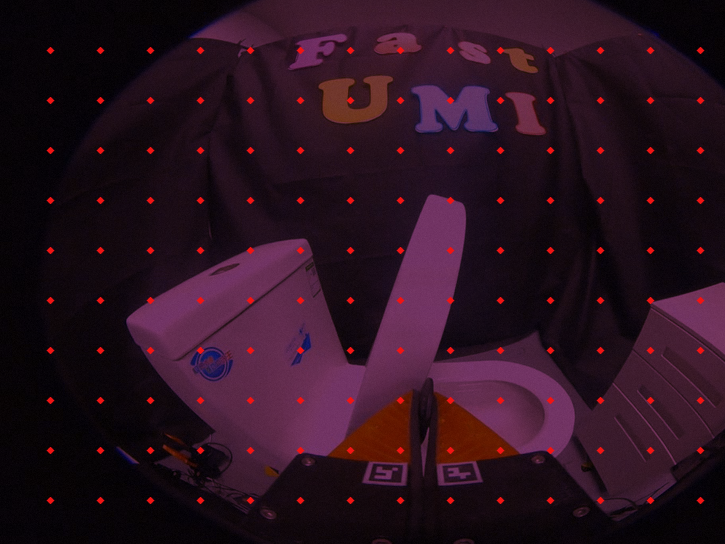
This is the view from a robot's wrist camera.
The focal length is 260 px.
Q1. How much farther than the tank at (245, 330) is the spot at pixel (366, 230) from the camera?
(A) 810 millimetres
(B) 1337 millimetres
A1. A

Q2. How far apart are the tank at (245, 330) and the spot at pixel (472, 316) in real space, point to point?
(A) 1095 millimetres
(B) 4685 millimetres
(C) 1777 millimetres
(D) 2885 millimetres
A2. A

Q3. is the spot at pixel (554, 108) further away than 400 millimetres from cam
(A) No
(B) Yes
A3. B

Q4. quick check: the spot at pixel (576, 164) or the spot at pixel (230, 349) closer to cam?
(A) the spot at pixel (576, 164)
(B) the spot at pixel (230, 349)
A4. B

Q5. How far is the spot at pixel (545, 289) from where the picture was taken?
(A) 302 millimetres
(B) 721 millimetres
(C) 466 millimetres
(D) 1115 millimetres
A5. D

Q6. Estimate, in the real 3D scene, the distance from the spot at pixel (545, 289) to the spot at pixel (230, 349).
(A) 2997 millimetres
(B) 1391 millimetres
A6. B

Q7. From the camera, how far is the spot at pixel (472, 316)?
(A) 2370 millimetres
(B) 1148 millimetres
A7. B

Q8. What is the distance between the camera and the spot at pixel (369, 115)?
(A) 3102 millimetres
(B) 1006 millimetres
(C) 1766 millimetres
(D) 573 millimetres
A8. B

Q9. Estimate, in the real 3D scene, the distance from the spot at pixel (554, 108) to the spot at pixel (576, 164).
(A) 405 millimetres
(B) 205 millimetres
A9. A

